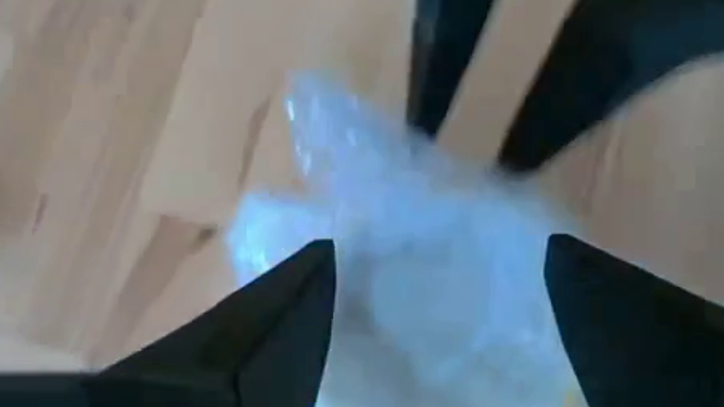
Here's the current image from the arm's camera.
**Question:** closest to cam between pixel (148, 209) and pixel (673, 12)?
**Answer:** The nearer one is pixel (673, 12).

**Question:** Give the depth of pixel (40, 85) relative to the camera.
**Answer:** 250 millimetres from the camera.

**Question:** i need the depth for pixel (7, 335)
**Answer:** I'd say 247 millimetres.

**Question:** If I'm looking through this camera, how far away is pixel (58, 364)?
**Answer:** Its depth is about 248 millimetres.

